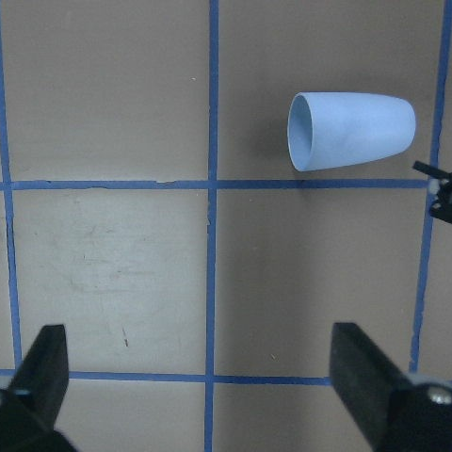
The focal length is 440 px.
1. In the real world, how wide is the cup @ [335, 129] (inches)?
~2.7 in
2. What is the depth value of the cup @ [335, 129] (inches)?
~16.2 in
